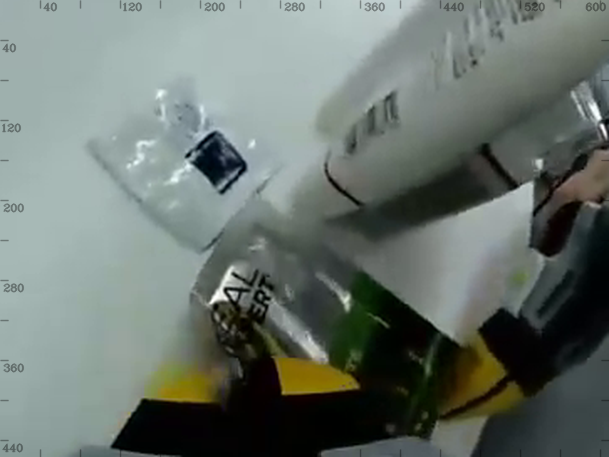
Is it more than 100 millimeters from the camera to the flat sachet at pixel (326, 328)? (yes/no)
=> Yes
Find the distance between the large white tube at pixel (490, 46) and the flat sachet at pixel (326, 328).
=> ~122 millimeters
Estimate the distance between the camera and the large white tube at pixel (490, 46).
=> ~71 millimeters
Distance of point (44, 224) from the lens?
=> ~104 millimeters
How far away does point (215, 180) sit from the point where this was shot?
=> ~142 millimeters
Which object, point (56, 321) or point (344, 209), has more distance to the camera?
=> Point (344, 209)
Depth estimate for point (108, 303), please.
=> ~111 millimeters
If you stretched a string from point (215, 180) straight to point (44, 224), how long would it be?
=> ~72 millimeters
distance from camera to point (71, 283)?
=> ~106 millimeters
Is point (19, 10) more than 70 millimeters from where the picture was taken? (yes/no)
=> Yes
